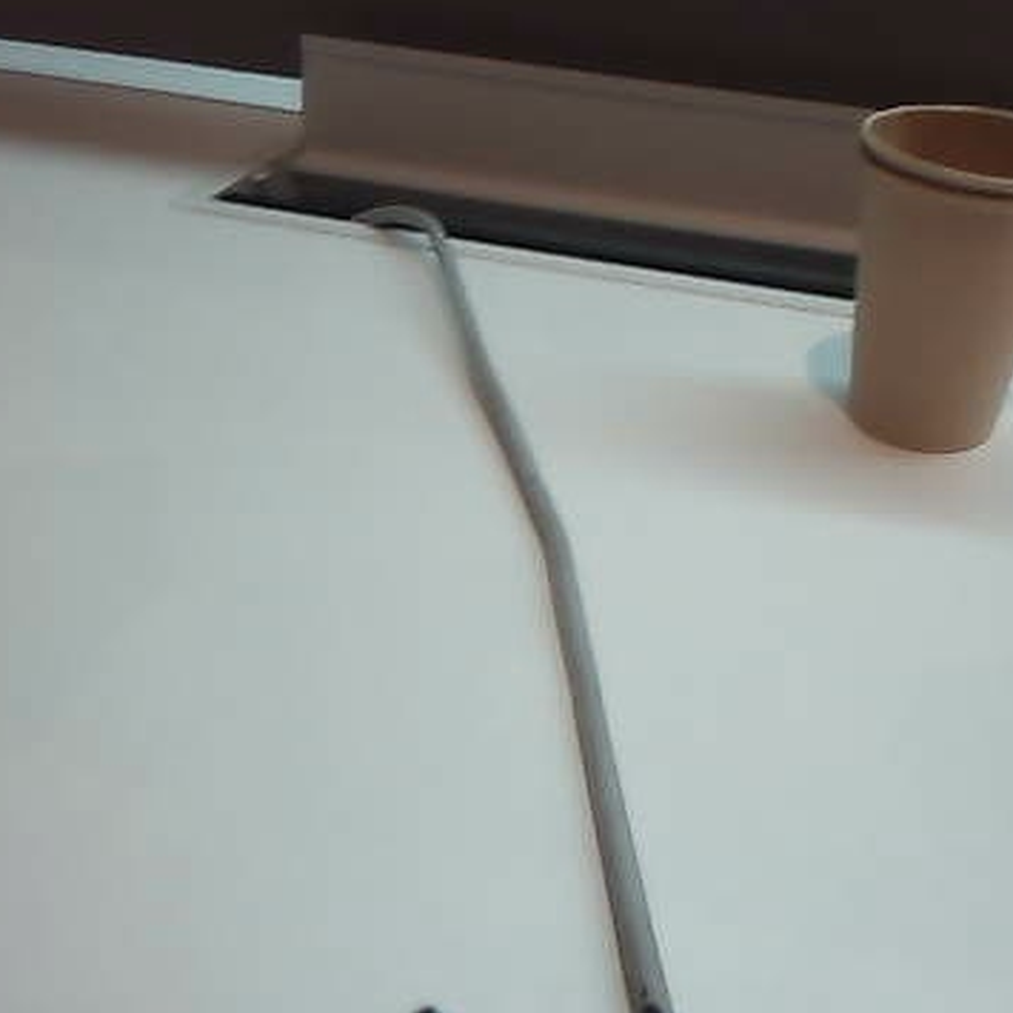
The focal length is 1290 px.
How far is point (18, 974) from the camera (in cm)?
25.2
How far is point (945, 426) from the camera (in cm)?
44.3
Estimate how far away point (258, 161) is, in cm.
65.8
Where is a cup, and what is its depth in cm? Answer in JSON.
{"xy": [974, 192], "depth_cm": 38.8}
